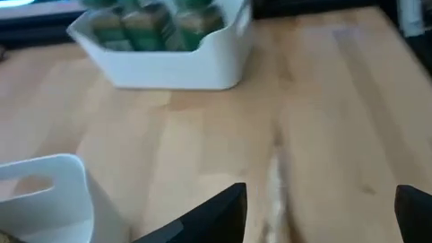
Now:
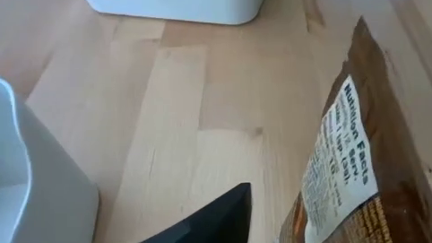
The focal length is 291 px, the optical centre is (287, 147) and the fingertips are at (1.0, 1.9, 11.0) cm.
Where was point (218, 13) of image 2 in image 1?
[209, 82]
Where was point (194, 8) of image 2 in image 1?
[191, 79]
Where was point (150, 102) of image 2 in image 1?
[162, 156]
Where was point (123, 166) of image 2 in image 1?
[145, 206]
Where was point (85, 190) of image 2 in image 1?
[118, 224]
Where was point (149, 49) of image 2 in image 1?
[159, 114]
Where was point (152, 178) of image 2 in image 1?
[166, 213]
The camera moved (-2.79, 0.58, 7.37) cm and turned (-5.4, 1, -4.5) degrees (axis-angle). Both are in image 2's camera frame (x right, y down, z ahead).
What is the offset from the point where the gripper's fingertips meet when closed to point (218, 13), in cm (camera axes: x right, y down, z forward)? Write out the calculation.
Same point in image 1: (209, 82)
Lens distortion: small
With the camera's turn undone = (209, 82) rotated by (5.4, -1, 4.5) degrees = (208, 46)
Disparity in y = 46 - 13 = 33 px
Pixels from centre = 46 - 147 = -101 px
Depth = (focal length * move down - pixels from centre * move ahead) / disparity = (291 * 0.58 - (-101) * 7.37) / 33 = (168.78 - (-744.37)) / 33 = 913.15 / 33 = 27.7 cm
Right of the camera ≈ -6.7 cm
Down from the camera ≈ -12.9 cm
Offset = (right, down, depth) - fingertips = (-6.7, -12.9, 27.7) - (1.0, 1.9, 11.0) = (-7.7, -14.8, 16.7) cm
If I closed now, would that point be between the fingertips? no
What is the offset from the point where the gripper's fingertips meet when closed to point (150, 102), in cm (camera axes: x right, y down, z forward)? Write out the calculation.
Same point in image 1: (162, 156)
Lens distortion: small
With the camera's turn undone = (162, 156) rotated by (5.4, -1, 4.5) degrees = (156, 118)
Disparity in y = 118 - 102 = 16 px
Pixels from centre = 118 - 147 = -29 px
Depth = (focal length * move down - pixels from centre * move ahead) / disparity = (291 * 0.58 - (-29) * 7.37) / 16 = (168.78 - (-213.73)) / 16 = 382.51 / 16 = 23.9 cm
Right of the camera = (x - centre x) * depth / focal length = (150 - 287) * 23.9 / 291 = -11.3 cm
Down from the camera = (y - centre y) * depth / focal length = (102 - 147) * 23.9 / 291 = -3.7 cm
Offset = (right, down, depth) - fingertips = (-11.3, -3.7, 23.9) - (1.0, 1.9, 11.0) = (-12.3, -5.6, 12.9) cm
If I closed now, would that point be between the fingertips? no
